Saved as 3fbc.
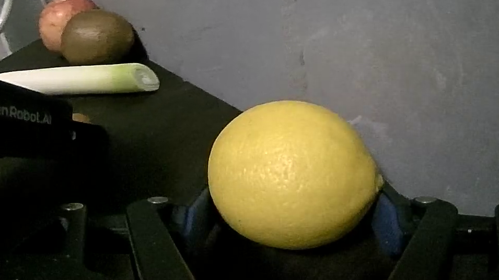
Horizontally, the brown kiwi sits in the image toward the left.
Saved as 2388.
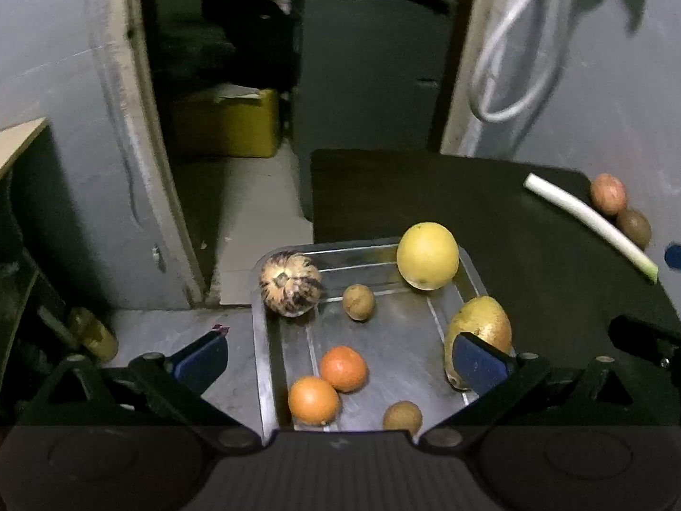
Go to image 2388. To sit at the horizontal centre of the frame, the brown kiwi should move left.
